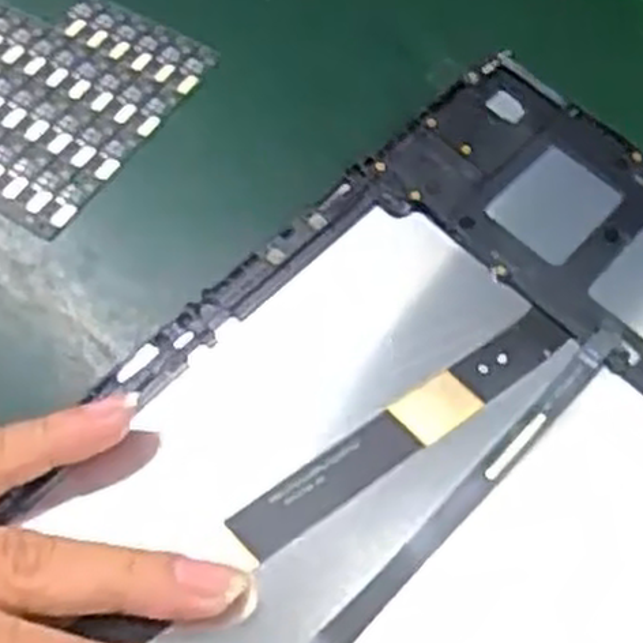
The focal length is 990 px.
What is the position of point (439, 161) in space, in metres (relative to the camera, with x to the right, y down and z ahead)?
(0.034, -0.046, 0.285)

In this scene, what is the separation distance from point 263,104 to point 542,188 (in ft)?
0.353

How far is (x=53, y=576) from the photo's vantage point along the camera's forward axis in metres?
0.235

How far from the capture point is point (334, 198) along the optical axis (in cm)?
28.1

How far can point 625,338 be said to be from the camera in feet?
0.833

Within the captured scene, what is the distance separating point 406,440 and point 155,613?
0.067 m

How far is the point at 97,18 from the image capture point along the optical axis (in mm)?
355

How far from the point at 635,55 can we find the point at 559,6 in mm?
32

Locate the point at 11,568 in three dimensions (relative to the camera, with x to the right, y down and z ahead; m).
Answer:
(-0.063, 0.050, 0.235)

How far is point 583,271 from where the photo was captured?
0.265m

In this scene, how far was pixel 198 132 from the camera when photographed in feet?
1.099

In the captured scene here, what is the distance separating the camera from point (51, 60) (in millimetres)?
352

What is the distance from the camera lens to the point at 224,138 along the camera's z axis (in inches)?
13.12

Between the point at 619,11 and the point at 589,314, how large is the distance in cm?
12.8

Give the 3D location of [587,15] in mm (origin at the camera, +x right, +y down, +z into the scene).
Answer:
(91, -105, 322)

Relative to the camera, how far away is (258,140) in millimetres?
331

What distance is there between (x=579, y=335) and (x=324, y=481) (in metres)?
0.074
